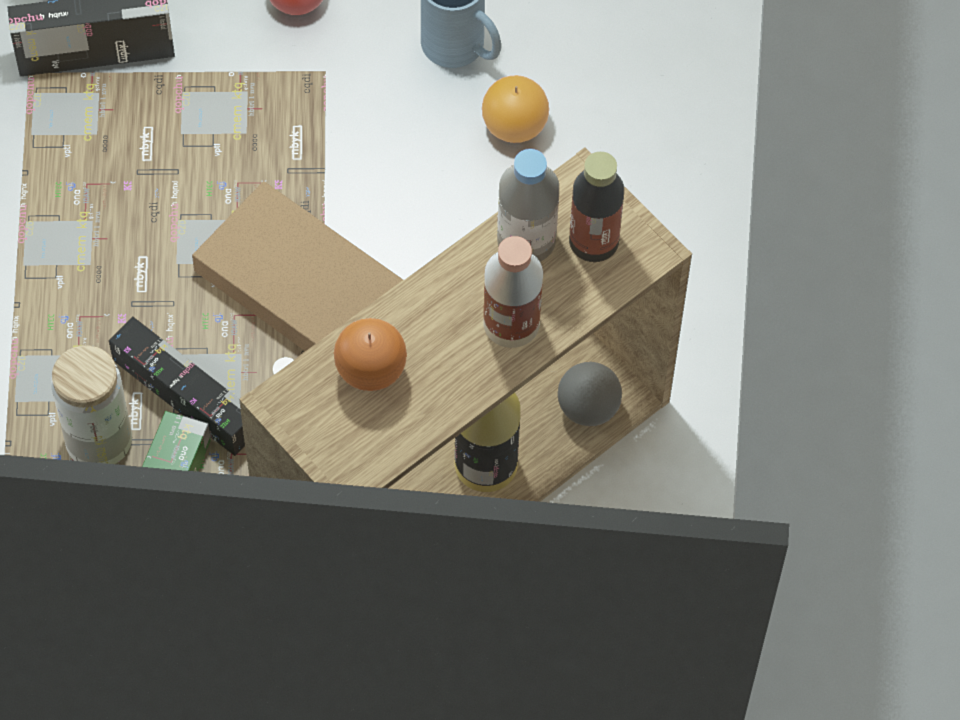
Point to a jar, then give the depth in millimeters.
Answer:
(91, 405), 2980 millimeters

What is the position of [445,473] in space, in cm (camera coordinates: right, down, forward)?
(-3.5, 11.7, 309.7)

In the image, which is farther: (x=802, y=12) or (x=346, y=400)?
(x=802, y=12)

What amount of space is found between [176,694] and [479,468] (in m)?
0.386

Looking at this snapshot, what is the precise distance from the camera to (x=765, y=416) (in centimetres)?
385.0

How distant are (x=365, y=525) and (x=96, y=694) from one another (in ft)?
1.735

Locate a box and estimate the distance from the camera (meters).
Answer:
[88,34], 3.277 meters

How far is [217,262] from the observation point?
3179 mm

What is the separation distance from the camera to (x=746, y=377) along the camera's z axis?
3876 millimetres

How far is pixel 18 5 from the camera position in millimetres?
3267

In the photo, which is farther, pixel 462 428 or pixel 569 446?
pixel 569 446

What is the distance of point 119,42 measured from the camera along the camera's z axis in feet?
10.826

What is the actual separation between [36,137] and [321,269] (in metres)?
0.368

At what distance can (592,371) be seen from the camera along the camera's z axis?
10.105ft

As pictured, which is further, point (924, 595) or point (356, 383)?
point (924, 595)

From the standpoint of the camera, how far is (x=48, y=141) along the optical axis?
10.790 ft

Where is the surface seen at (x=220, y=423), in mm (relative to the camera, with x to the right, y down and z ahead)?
(-265, 65, 3080)

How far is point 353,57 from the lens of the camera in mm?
3345

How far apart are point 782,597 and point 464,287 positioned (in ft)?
3.379
